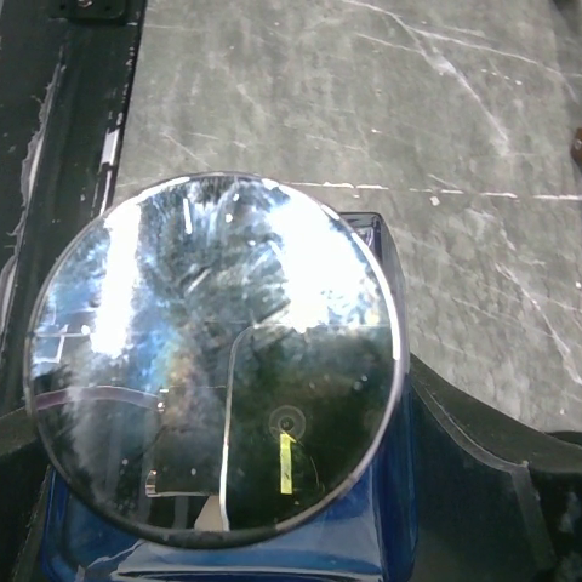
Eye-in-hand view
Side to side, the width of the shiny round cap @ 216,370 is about 6 centimetres.
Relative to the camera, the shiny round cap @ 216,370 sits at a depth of 8 centimetres.
